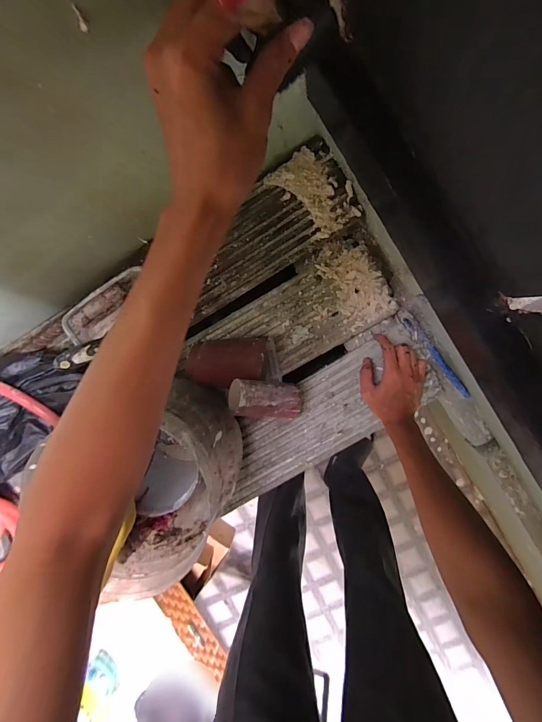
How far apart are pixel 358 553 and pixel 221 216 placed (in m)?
0.716

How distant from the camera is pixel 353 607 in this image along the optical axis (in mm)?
656

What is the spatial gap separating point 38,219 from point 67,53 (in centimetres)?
19.0

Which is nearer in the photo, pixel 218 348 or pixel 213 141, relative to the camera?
pixel 213 141

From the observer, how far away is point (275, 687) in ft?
1.759

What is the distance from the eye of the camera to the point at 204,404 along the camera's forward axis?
0.513 meters

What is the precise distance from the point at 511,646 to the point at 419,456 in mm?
228

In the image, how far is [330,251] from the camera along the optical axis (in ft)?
1.843

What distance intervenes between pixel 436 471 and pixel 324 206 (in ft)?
1.405

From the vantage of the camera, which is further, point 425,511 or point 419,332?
point 419,332

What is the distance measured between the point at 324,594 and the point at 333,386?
1064 millimetres

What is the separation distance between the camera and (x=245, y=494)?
0.658 metres

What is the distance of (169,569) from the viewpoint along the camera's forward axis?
1.639ft

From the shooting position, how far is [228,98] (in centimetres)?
18.3

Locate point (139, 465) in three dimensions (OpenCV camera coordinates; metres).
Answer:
(-0.096, 0.075, 0.275)

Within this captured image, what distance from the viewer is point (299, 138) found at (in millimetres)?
469

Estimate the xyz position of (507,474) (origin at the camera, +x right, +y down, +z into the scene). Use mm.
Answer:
(432, 202, 610)

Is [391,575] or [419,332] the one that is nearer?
[419,332]

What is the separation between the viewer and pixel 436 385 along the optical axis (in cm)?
57.8

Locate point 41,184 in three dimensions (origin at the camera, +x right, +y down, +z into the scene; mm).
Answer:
(-210, -166, 314)

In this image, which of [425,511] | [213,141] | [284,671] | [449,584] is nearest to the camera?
[213,141]

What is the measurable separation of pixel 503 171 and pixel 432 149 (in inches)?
2.67

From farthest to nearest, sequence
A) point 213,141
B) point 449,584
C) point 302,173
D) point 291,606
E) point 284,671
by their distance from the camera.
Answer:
point 291,606 > point 284,671 > point 302,173 > point 449,584 > point 213,141
